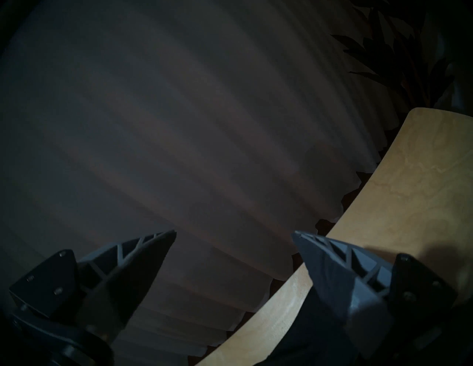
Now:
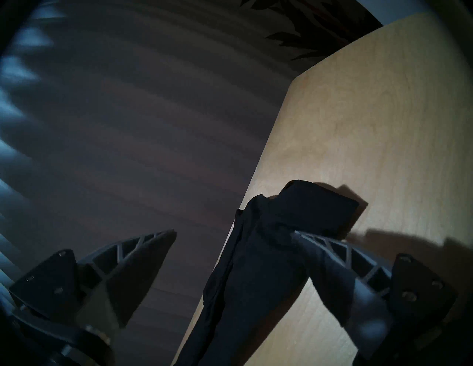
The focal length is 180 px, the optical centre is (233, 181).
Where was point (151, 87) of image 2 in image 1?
[174, 29]
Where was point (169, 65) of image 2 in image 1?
[209, 12]
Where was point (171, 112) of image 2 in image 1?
[189, 72]
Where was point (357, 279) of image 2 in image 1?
on the gripper
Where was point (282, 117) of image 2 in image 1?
[407, 155]
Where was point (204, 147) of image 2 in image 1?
[216, 134]
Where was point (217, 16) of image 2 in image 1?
out of view
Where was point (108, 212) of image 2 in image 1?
[58, 182]
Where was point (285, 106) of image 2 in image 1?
[408, 139]
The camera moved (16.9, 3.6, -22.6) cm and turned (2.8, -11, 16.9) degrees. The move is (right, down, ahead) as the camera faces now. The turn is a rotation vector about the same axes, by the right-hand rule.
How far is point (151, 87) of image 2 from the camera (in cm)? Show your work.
Match in image 1: (174, 29)
Lens distortion: too large to triangulate
Depth: about 81.4 cm
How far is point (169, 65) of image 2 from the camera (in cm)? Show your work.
Match in image 1: (209, 12)
Lens distortion: too large to triangulate
Depth: about 81.3 cm
